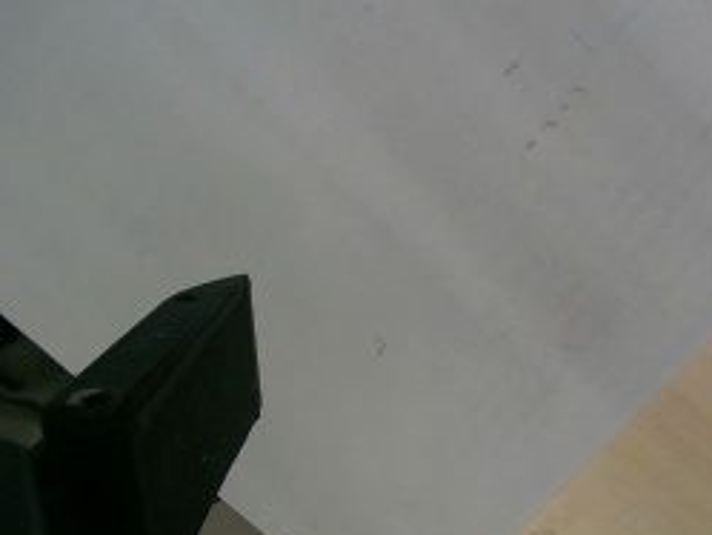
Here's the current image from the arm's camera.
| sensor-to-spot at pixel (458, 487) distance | 0.271m |
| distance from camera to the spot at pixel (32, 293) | 0.286m |
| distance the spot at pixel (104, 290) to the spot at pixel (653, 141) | 0.239m |
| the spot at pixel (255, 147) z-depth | 0.265m |
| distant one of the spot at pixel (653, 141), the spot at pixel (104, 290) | the spot at pixel (104, 290) |
